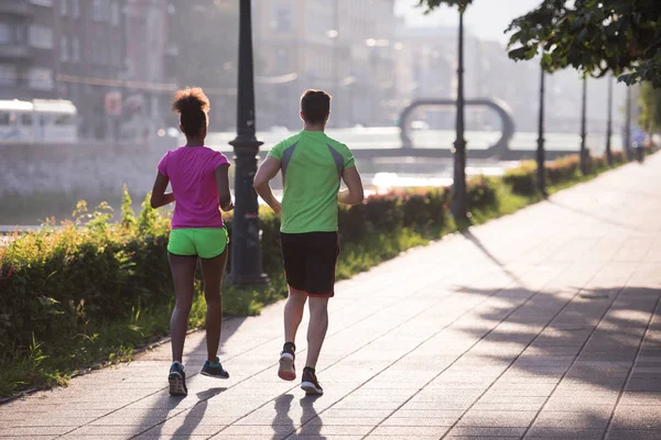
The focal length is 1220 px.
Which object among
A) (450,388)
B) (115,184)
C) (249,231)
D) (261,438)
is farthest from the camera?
(115,184)

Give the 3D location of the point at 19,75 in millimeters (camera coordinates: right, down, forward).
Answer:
(-16689, -7769, 65312)

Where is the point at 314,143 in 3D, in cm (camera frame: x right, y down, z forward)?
(-8, -40, 636)

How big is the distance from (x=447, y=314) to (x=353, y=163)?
3.72 metres

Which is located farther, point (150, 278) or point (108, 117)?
point (108, 117)

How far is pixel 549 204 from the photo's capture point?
27.9 metres

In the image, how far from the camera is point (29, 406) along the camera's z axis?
20.7 feet

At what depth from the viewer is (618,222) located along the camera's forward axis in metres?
21.5

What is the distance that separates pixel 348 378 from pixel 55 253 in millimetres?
2265

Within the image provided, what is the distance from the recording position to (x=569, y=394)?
21.1ft

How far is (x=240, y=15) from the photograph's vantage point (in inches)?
445

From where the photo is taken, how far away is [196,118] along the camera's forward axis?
6.58m

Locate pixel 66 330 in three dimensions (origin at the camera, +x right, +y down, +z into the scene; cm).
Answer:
(-173, 72, 796)

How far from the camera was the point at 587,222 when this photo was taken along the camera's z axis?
2139cm

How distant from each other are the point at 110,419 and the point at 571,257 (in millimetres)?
9959

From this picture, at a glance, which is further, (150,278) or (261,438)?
(150,278)

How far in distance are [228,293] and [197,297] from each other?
502 mm

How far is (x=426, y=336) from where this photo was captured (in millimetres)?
8680

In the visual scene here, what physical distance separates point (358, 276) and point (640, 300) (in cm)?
337

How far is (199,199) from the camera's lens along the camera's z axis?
21.2 feet

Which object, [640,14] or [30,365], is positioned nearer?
[30,365]

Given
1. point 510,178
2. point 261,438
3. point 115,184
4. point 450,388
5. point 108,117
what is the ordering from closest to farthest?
point 261,438 → point 450,388 → point 510,178 → point 115,184 → point 108,117

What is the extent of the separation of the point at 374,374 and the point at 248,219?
4108mm
